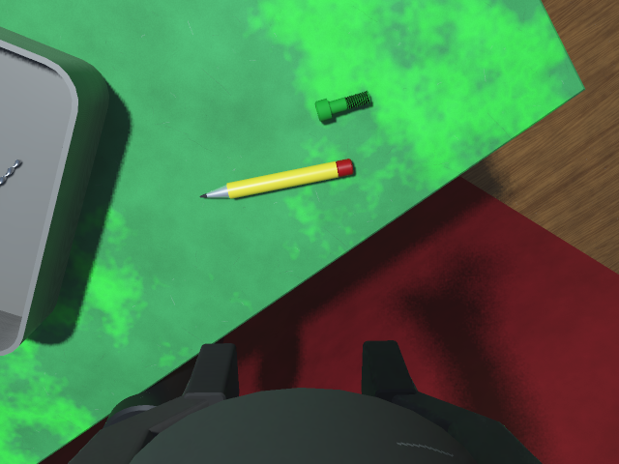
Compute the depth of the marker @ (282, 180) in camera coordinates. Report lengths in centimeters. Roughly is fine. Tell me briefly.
I'd say 35 centimeters.
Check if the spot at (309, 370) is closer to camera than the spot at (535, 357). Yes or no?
no
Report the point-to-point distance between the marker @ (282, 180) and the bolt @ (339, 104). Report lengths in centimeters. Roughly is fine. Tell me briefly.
Around 7 centimeters.
